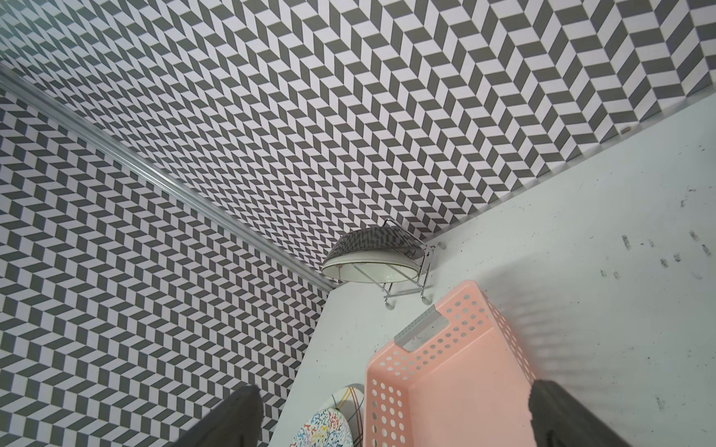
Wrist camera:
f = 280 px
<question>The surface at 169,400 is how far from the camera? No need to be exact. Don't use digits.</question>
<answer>Sixty-five centimetres.</answer>
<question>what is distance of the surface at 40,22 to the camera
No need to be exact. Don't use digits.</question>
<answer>Fifty-four centimetres.</answer>
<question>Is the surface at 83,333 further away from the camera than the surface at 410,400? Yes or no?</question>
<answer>Yes.</answer>
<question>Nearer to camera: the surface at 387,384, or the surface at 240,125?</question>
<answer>The surface at 387,384.</answer>
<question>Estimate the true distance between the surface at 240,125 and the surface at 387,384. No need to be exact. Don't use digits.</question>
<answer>Fifty-two centimetres.</answer>
